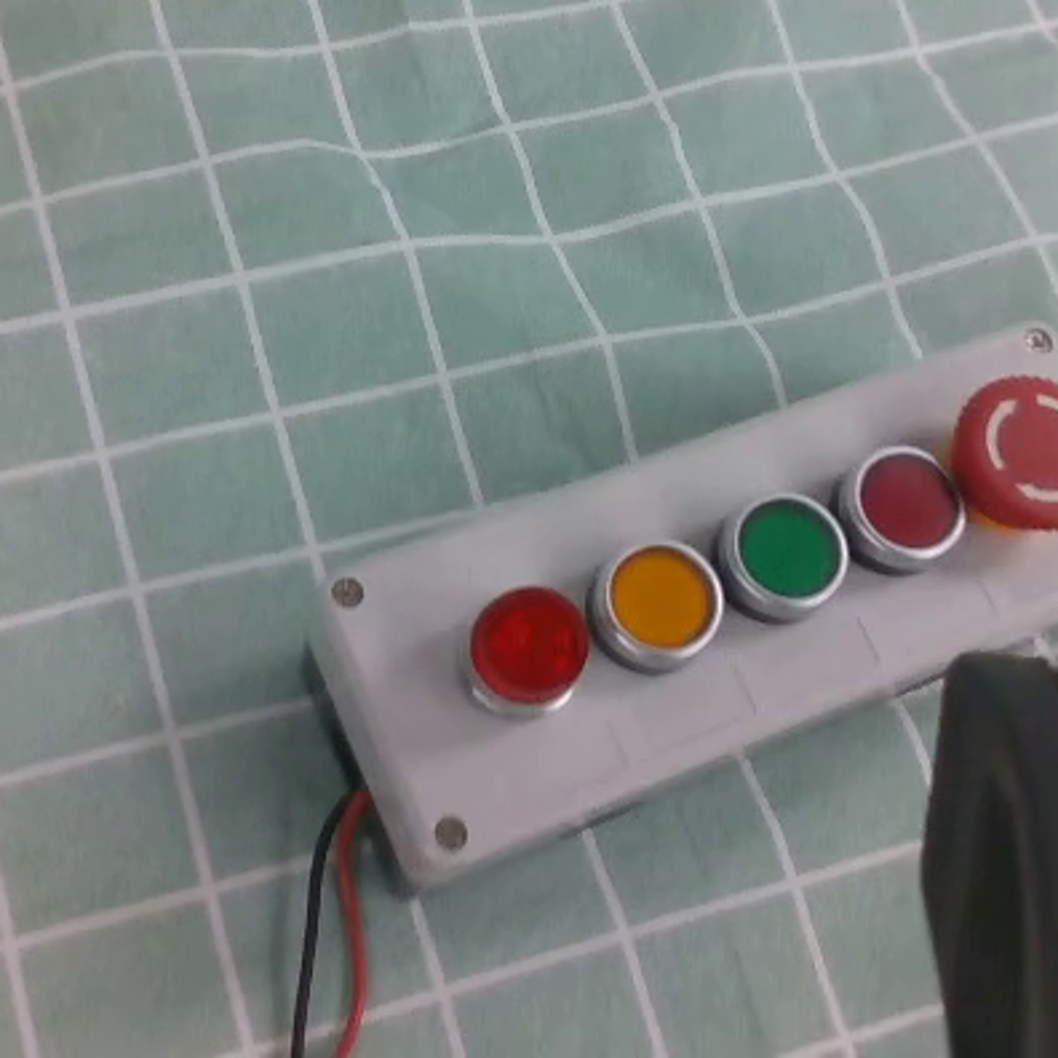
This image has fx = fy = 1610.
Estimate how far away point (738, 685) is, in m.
0.366
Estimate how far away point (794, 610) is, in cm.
36.3
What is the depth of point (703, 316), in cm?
47.4
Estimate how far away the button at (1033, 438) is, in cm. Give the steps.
True size: about 3.7 cm
Edges: (1033, 378), (1033, 527)
Apparent size = 527 - 378 = 149 px
Depth = focal length * true size / apparent size = 1610 * 3.7 / 149 = 40.0 cm
